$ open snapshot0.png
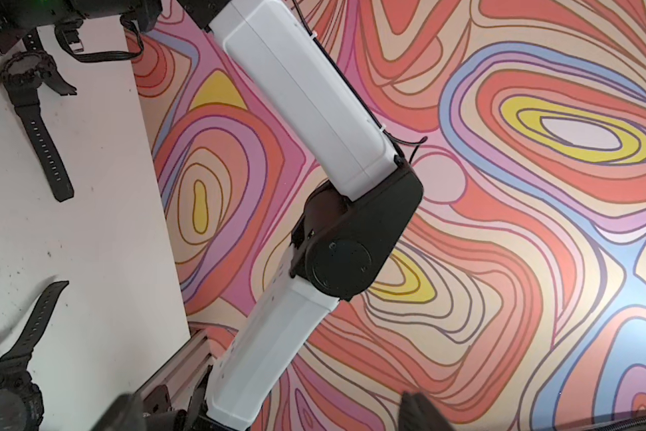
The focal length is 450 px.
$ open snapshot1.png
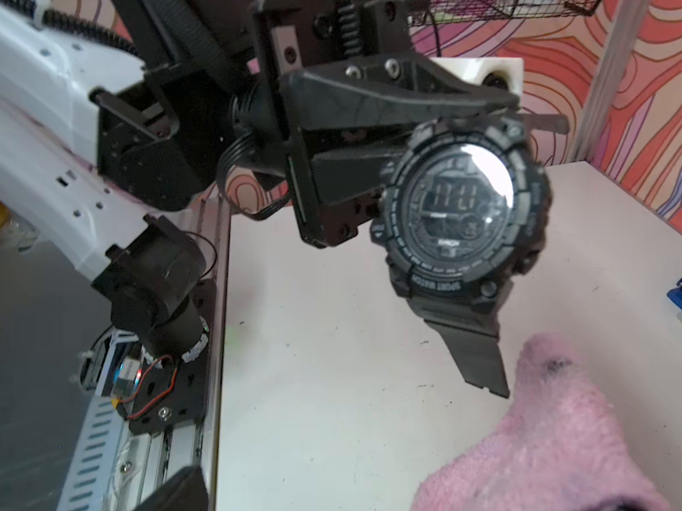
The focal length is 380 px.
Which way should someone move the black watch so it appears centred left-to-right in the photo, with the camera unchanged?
Left.
